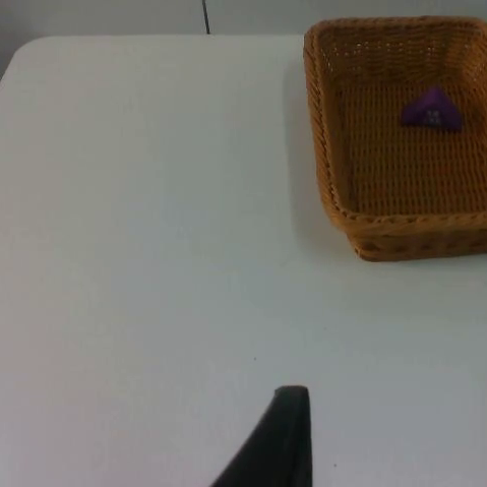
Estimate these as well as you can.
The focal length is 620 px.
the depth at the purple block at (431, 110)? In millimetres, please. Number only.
624
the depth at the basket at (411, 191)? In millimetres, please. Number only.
580
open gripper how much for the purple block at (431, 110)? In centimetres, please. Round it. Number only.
5
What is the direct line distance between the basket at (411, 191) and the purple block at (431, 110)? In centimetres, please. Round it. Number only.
10
